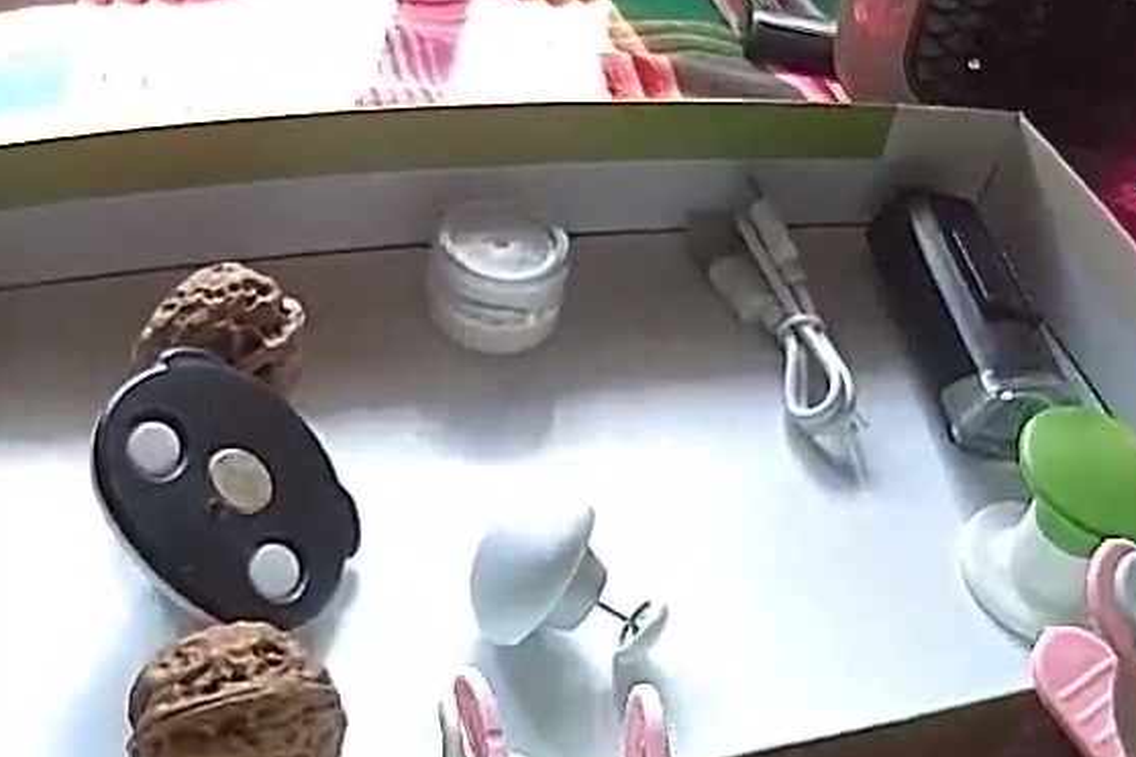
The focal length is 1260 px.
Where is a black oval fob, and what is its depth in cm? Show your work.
Position in the image: (223, 492)
Endpoints: (121, 388), (329, 596)
Size in the image = √((329 - 121)² + (596 - 388)²) = 294 px
Physical size ≈ 4.5 cm
Depth = focal length × physical size / size in the image = 1260 × 4.5 / 294 = 19.3 cm
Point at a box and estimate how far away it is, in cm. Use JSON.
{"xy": [835, 676], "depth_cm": 20.5}
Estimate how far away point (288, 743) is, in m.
0.16
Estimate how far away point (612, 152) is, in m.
0.25
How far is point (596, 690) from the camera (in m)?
0.20
